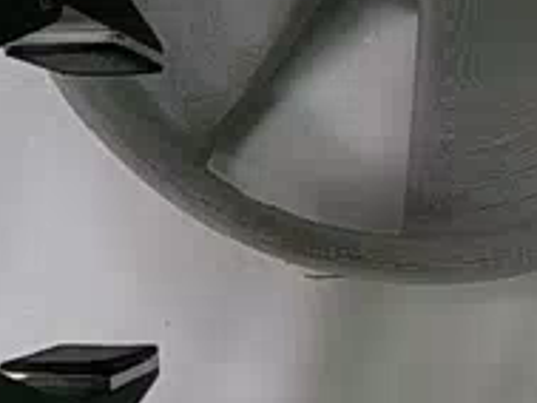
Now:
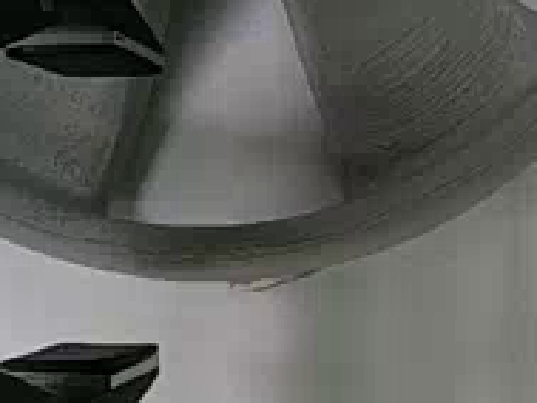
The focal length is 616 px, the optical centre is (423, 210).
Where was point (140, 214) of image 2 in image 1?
[231, 176]
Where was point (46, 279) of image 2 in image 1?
[129, 204]
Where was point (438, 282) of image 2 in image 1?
[458, 324]
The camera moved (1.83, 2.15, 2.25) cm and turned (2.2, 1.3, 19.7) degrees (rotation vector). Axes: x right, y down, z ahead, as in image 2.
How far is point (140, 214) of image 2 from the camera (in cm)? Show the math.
In image 1: (231, 176)
Lens distortion: small
Corrected for the turn = (231, 176) rotated by (-2.2, -1.3, -19.7) degrees = (219, 269)
Parallax in x = 219 - 140 = 79 px
Pixels from centre = 219 - 423 = -204 px
Depth = (focal length * move right - pixels from centre * move ahead) / parallax = (616 * 1.83 - (-204) * 2.25) / 79 = (1127.28 - (-459)) / 79 = 1586.28 / 79 = 20.1 cm
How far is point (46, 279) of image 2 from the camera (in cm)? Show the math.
In image 1: (129, 204)
Lens distortion: small
Corrected for the turn = (129, 204) rotated by (-2.2, -1.3, -19.7) degrees = (130, 331)
Parallax in x = 130 - 46 = 84 px
Pixels from centre = 130 - 423 = -293 px
Depth = (focal length * move right - pixels from centre * move ahead) / parallax = (616 * 1.83 - (-293) * 2.25) / 84 = (1127.28 - (-659.25)) / 84 = 1786.53 / 84 = 21.3 cm
